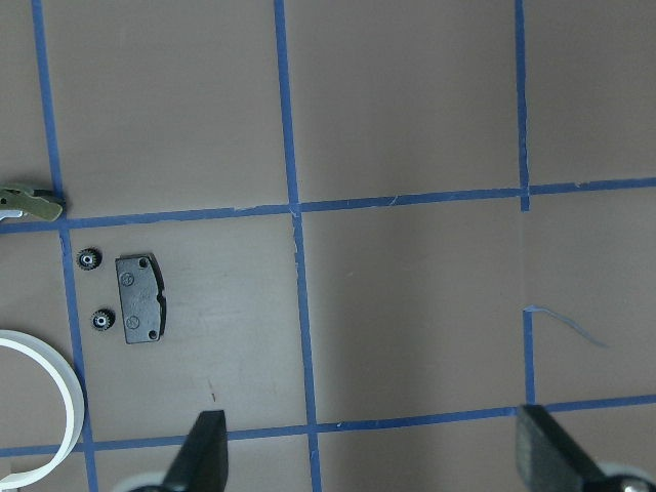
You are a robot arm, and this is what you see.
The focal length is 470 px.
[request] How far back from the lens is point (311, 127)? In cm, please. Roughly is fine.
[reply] 49cm
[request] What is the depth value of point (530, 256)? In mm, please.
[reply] 508mm
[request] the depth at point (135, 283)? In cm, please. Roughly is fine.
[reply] 49cm
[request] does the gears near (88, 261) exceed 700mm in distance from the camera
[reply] No
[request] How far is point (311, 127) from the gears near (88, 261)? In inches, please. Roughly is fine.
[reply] 11in
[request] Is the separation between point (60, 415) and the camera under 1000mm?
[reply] Yes
